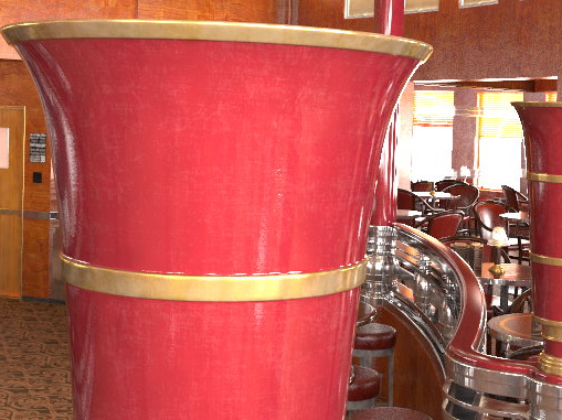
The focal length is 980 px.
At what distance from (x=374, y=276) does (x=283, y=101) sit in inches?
234

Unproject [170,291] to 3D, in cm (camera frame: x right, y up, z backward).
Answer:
(-9, -6, -79)

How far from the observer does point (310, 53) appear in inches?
29.4

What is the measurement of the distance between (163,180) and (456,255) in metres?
4.45

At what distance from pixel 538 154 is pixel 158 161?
2.03m

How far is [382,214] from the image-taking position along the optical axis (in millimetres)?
6624

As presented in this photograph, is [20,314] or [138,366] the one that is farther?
[20,314]

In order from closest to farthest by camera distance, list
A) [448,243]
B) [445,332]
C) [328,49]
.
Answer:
1. [328,49]
2. [445,332]
3. [448,243]

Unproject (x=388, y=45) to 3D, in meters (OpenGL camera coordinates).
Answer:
(0.09, 0.13, -0.78)

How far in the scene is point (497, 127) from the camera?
12.9 meters

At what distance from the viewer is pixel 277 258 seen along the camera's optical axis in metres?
0.80

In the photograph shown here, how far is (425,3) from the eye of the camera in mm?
11111

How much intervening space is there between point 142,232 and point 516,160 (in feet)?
42.1

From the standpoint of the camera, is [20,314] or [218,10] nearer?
[20,314]

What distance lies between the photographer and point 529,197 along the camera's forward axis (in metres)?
2.71

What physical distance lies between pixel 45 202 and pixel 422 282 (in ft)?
17.7

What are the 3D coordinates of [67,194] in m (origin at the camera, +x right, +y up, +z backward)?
(-0.18, 0.01, -0.84)

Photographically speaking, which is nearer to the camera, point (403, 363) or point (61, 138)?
point (61, 138)

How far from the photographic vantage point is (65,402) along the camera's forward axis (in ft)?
22.2

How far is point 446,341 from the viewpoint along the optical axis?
195 inches

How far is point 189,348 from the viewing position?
0.80 metres

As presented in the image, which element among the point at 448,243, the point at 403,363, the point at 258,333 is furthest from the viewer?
the point at 448,243

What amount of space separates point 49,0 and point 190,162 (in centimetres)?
960
